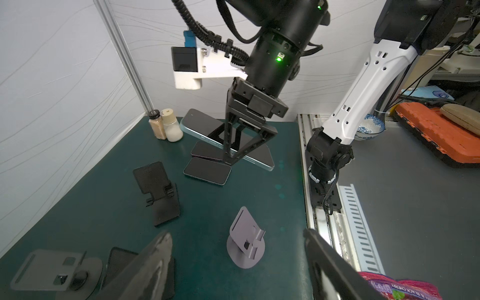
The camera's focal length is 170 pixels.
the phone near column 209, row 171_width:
7.0 centimetres
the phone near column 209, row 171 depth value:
53.9 centimetres
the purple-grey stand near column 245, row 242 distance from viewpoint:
33.4 centimetres
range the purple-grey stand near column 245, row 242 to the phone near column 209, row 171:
25.2 centimetres
